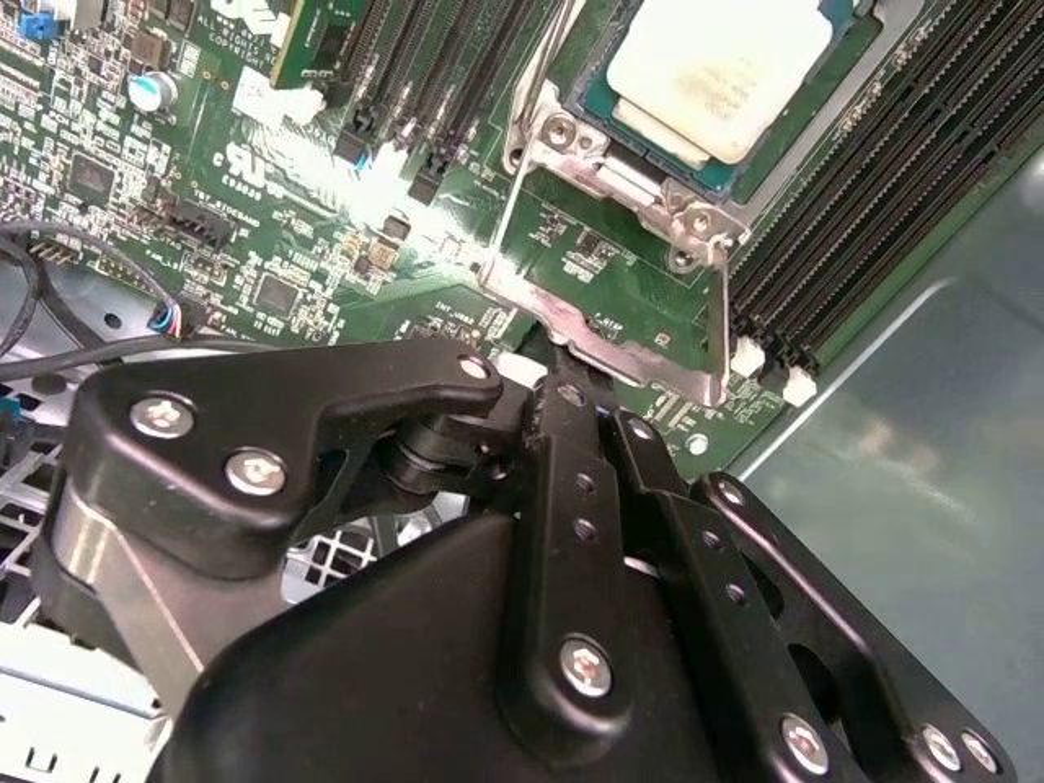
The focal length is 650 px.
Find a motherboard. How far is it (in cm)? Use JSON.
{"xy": [697, 186], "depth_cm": 17.5}
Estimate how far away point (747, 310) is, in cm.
19.5
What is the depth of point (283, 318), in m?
0.205
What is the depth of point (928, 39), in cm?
15.7
